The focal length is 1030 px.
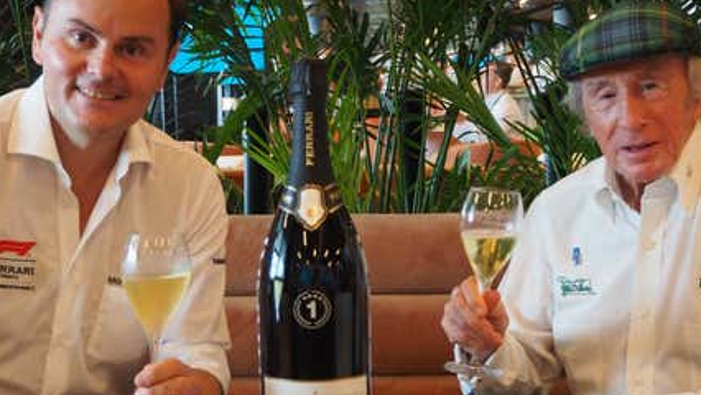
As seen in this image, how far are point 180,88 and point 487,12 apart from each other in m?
1.16

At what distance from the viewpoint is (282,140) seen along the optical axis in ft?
10.3

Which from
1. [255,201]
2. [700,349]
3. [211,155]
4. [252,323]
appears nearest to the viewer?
[700,349]

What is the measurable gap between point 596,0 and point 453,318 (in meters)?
1.83

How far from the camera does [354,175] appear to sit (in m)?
3.15

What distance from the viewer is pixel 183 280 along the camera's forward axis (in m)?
1.27

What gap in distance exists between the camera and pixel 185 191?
175cm

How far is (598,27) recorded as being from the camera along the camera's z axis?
165cm

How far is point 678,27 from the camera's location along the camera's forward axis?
5.34 feet

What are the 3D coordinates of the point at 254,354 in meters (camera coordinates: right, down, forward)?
(-0.21, 0.35, 2.28)

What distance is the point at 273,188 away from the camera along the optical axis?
338 cm

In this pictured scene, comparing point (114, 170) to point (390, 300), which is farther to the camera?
point (390, 300)

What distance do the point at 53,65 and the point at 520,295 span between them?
2.89 feet

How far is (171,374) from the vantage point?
1266mm

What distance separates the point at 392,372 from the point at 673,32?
1.04 m

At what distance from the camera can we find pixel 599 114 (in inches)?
66.8

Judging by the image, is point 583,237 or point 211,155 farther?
point 211,155

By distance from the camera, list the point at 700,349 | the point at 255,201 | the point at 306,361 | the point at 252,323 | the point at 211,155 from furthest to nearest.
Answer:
the point at 255,201
the point at 211,155
the point at 252,323
the point at 700,349
the point at 306,361

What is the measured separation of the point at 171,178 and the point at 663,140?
0.81 m

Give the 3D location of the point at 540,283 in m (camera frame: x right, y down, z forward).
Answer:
(0.33, 0.15, 1.81)

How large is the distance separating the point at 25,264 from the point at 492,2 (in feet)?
6.61

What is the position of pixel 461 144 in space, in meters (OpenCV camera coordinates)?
(0.54, -0.26, 5.10)

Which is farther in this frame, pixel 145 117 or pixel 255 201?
pixel 255 201
